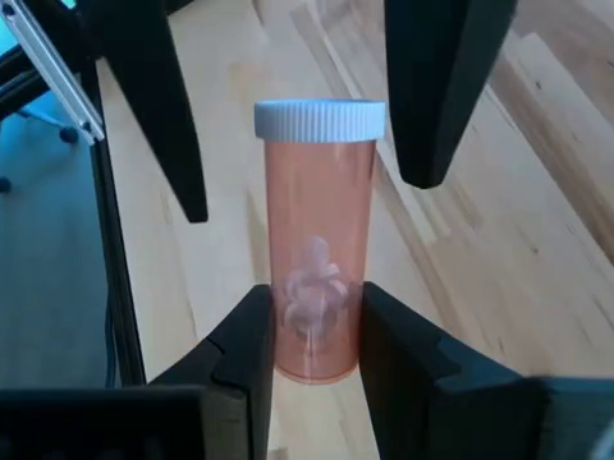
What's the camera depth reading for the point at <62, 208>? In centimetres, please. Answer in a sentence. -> The point at <62, 208> sits 151.9 cm from the camera.
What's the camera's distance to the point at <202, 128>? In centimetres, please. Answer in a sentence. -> The camera is separated from the point at <202, 128> by 36.4 cm.
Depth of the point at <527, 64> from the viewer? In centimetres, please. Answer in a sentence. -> The estimated depth of the point at <527, 64> from the camera is 29.5 cm.
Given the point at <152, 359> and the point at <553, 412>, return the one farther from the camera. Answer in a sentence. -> Between the point at <152, 359> and the point at <553, 412>, the greater distance from the camera belongs to the point at <152, 359>.
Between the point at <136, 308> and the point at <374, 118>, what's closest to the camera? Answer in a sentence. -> Comparing the point at <136, 308> and the point at <374, 118>, the smaller distance from the camera belongs to the point at <374, 118>.
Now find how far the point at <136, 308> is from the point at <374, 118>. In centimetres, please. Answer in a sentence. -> The distance separating the point at <374, 118> and the point at <136, 308> is roughly 29.9 cm.
